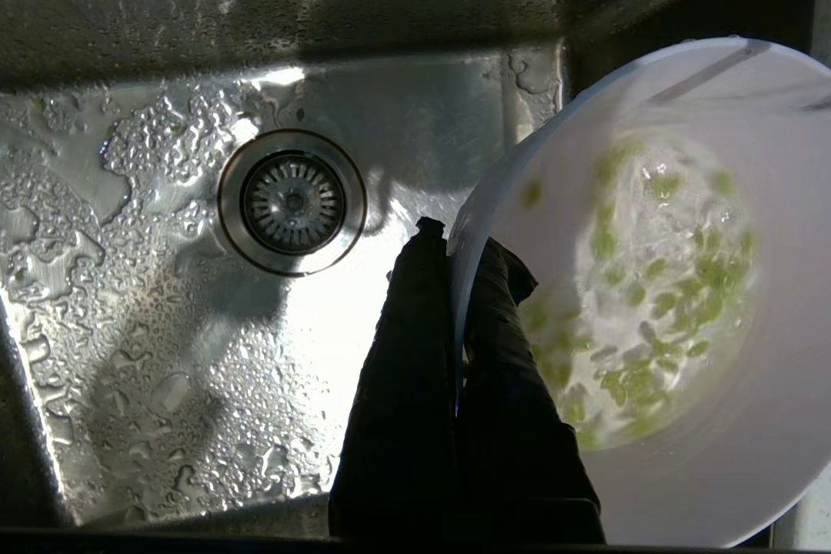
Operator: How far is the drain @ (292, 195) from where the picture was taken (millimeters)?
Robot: 390
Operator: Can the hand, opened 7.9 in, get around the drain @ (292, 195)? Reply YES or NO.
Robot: YES
